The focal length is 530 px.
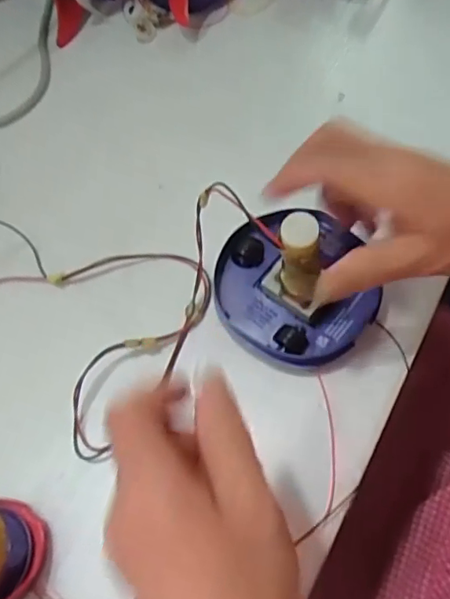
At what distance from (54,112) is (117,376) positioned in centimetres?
27.8

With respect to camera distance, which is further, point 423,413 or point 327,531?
point 423,413

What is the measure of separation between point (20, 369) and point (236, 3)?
42.2 centimetres

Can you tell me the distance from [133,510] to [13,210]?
34.6 cm

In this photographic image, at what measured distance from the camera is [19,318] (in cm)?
40.5

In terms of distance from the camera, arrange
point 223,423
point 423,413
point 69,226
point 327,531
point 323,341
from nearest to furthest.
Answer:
point 223,423, point 327,531, point 323,341, point 69,226, point 423,413

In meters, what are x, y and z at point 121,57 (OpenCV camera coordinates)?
(-0.103, -0.240, 0.518)

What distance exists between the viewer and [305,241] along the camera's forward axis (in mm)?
281

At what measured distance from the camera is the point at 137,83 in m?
0.511

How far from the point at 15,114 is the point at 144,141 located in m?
0.125

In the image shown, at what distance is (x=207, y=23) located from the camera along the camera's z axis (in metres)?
0.529

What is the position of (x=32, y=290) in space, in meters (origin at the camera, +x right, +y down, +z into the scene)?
(-0.146, -0.008, 0.410)

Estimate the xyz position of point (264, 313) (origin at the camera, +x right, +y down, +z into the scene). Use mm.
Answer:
(27, 9, 357)

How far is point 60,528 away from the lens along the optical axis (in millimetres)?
330

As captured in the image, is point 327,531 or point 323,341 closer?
point 327,531

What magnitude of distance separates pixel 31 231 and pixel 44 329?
0.361 feet

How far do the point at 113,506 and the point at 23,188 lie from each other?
13.90 inches

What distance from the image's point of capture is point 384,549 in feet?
1.996

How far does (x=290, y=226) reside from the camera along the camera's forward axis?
0.283 m

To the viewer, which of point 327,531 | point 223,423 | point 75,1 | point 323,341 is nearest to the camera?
point 223,423

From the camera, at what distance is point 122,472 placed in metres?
0.208

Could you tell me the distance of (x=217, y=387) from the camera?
0.769 ft
